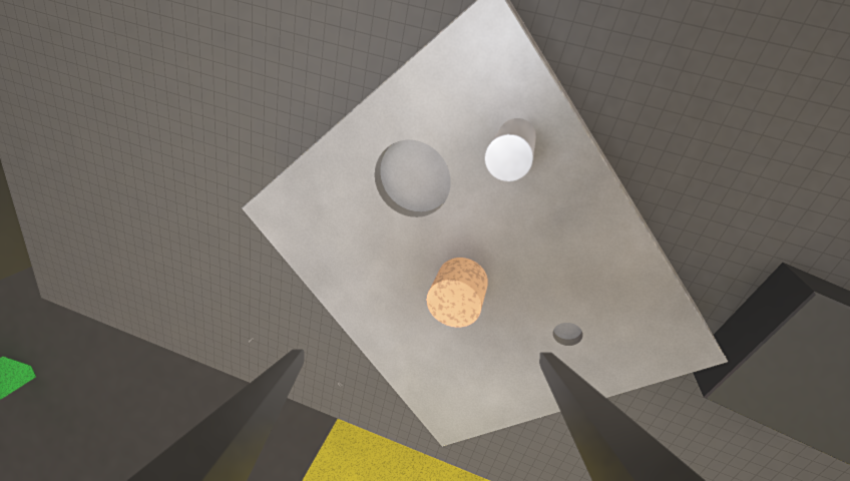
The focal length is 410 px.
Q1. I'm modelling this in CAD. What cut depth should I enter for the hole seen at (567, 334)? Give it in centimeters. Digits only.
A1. 0.5

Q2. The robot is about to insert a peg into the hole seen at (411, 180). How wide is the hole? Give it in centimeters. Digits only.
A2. 3.4

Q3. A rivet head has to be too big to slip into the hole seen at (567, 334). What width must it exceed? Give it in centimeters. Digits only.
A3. 1.3

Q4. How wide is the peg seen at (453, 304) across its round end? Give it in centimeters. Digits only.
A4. 2.3

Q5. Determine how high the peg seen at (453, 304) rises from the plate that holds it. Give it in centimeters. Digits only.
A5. 2.0

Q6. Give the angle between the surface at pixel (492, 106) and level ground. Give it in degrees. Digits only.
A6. 0

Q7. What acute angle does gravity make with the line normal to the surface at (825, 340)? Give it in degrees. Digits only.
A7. 0

